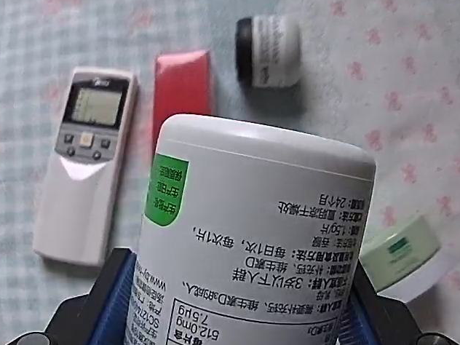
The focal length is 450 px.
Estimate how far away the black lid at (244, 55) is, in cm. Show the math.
Physical size ≈ 5.4 cm
Edges: (244, 17), (244, 84)
Size in pixels = 84 - 17 = 67 px
Distance from the camera = focal length * physical size / size in pixels = 450 * 5.4 / 67 = 36.3 cm
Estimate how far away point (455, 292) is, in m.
0.317
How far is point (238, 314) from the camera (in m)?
0.078
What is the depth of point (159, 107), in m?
0.338
